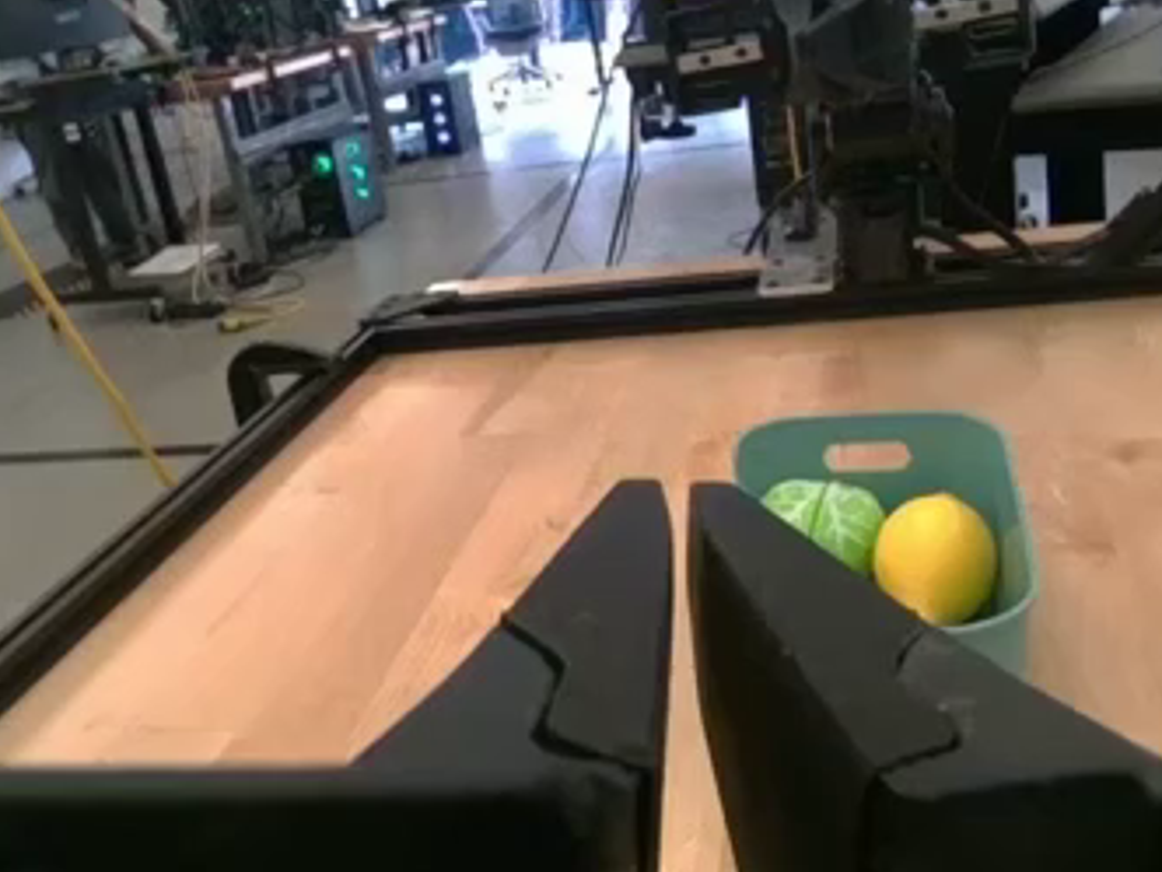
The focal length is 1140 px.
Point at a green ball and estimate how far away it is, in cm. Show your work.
Position in the image: (831, 509)
Edge pixels: (791, 481), (877, 542)
Span in the image = sqrt((877 - 791)^2 + (542 - 481)^2) = 105 px
Real span ≈ 4.1 cm
Depth = focal length * real span / span in the image = 1140 * 4.1 / 105 = 44.5 cm
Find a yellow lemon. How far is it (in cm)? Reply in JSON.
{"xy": [939, 548], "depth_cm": 40.4}
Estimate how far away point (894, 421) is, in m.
0.457
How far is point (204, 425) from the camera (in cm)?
332.7
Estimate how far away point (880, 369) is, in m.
0.672
